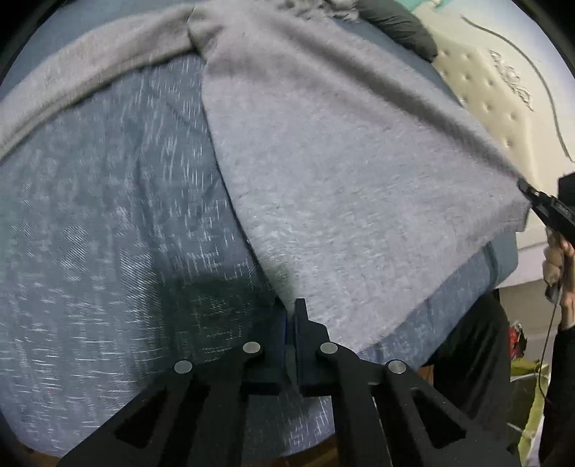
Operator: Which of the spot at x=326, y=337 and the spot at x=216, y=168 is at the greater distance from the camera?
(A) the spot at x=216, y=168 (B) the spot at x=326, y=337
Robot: A
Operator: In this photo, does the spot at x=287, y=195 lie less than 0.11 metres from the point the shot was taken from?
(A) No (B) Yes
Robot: A
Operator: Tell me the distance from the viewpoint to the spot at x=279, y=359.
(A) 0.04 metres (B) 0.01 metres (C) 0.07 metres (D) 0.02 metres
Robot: C
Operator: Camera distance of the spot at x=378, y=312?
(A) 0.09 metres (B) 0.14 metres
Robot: B
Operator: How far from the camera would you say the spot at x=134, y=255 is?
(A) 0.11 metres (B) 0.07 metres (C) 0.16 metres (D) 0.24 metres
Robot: A
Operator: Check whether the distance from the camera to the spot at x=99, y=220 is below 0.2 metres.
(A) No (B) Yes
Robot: B
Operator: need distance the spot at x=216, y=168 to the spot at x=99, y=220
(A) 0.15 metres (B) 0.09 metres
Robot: B
